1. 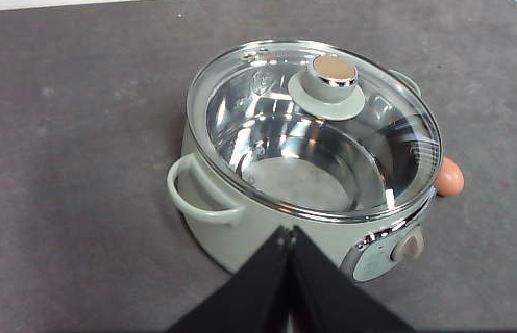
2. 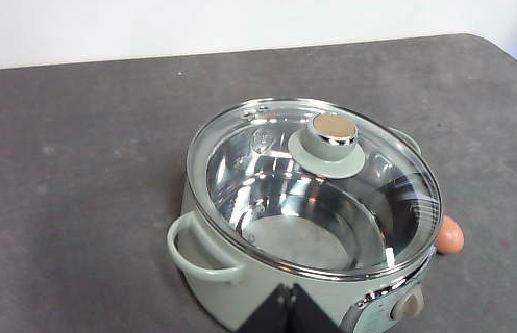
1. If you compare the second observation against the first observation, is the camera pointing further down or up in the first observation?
Down.
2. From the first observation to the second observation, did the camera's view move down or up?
Up.
